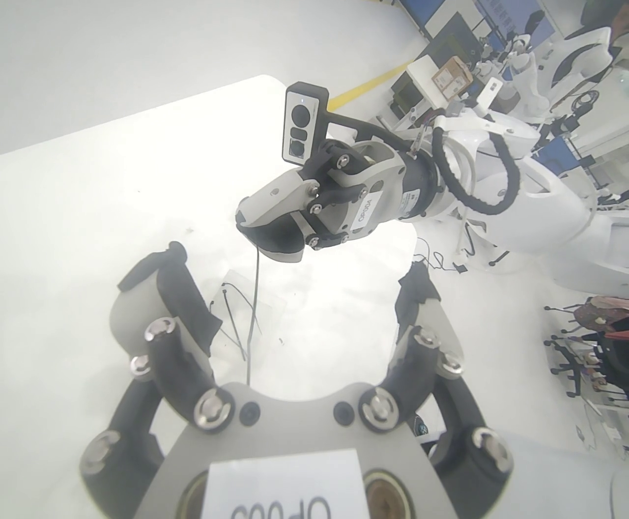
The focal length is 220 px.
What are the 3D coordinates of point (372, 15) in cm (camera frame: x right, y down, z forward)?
(111.4, -383.7, 347.6)

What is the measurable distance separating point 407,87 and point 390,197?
10.240 ft

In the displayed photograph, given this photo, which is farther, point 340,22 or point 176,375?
point 340,22

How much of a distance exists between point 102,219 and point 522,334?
3.386 meters

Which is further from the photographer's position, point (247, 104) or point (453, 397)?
point (247, 104)

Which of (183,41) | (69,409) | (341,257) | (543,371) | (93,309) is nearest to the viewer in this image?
(69,409)

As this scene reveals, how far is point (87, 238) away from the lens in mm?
253

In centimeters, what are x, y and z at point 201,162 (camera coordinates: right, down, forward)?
(-16.9, -15.9, 36.5)

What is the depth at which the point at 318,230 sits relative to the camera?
0.534 feet

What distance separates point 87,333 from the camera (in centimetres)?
22.6

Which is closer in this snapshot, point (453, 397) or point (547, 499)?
point (453, 397)

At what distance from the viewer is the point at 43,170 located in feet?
0.834

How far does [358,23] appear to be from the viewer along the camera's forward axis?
305.8 cm

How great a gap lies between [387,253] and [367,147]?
42.3cm

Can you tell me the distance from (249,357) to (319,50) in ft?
9.712

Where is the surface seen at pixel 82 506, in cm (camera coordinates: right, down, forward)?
(-18.8, 21.3, 18.7)

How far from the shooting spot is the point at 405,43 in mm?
3800

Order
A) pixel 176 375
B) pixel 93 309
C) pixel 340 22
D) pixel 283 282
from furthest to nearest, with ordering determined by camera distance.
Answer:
1. pixel 340 22
2. pixel 283 282
3. pixel 93 309
4. pixel 176 375

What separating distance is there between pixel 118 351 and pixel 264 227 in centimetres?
22.8

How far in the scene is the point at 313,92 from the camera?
0.185 meters

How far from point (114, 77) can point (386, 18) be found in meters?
4.812

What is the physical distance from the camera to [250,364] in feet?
0.964

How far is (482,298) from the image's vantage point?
84.64 inches
